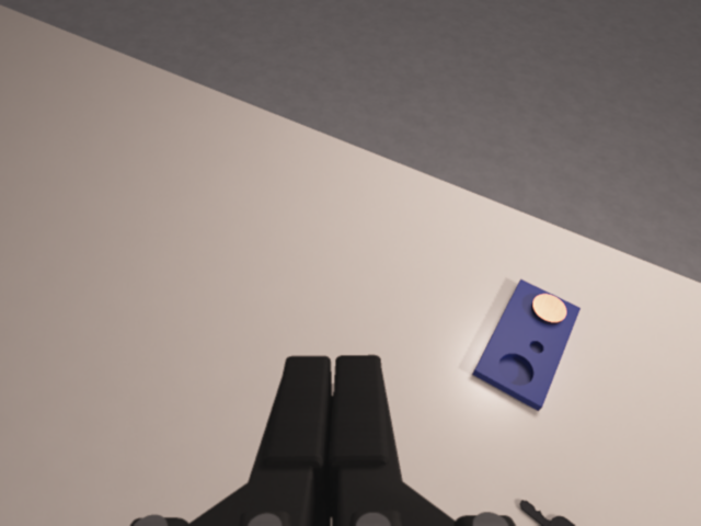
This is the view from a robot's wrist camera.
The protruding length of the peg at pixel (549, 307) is 0.6 centimeters.
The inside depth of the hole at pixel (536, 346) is 0.7 centimeters.
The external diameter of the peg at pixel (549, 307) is 3.2 centimeters.
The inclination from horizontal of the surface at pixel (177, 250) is 0 degrees.
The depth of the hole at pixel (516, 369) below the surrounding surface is 0.8 centimeters.
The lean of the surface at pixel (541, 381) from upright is 90 degrees.
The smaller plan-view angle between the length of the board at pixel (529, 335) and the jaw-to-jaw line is 58 degrees.
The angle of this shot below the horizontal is 51 degrees.
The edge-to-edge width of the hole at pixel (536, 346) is 1.4 centimeters.
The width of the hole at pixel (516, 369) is 3.2 centimeters.
